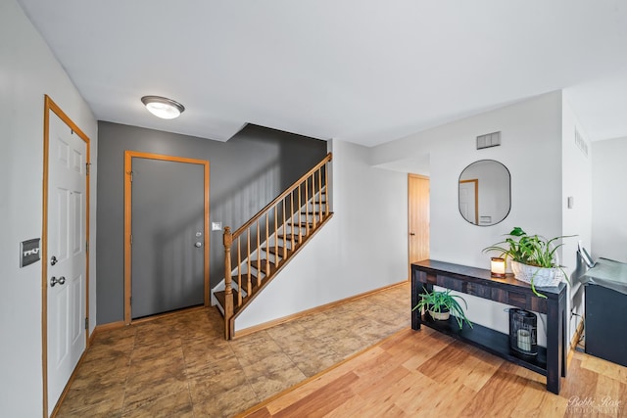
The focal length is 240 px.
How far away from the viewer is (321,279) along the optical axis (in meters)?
3.26

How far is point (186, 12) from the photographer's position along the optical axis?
125 cm

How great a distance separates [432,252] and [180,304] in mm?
3314

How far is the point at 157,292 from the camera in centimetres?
301

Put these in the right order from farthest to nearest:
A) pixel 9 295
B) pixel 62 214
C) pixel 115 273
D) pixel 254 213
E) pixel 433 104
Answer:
pixel 254 213, pixel 115 273, pixel 433 104, pixel 62 214, pixel 9 295

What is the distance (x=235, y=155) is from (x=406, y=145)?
8.17ft

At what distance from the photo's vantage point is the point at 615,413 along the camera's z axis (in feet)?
5.08

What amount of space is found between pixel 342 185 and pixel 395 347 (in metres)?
2.10

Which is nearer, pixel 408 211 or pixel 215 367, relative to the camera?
pixel 215 367

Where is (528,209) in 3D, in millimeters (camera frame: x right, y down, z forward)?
(1997, 0, 2207)

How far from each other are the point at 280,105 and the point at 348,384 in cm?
252

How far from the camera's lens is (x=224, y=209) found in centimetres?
351

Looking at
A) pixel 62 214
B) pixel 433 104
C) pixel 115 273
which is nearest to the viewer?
pixel 62 214

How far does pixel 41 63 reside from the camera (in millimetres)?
1424

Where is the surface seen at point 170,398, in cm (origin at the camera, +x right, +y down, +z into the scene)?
(-103, 137, 172)

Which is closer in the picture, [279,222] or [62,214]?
[62,214]

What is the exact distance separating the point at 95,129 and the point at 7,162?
1.90m

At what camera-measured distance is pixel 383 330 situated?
2678 millimetres

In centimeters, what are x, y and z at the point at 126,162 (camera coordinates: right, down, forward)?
(-223, -56, 284)

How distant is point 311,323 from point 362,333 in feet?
2.05

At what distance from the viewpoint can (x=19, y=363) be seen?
118cm

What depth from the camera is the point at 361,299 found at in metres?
3.62

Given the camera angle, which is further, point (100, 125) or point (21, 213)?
point (100, 125)
